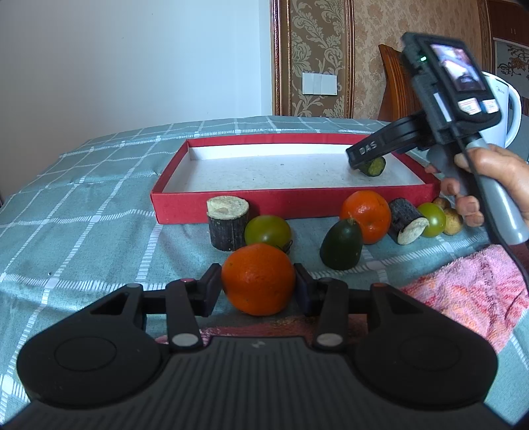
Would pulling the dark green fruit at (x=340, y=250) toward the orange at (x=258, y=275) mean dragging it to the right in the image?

no

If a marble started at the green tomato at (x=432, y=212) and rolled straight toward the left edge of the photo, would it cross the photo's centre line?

yes

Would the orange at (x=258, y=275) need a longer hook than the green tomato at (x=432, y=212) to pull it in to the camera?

no

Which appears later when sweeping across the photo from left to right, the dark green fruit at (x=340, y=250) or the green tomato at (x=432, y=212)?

the green tomato

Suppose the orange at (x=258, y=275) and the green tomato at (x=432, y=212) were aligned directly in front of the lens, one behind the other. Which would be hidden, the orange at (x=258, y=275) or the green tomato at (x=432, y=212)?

the green tomato

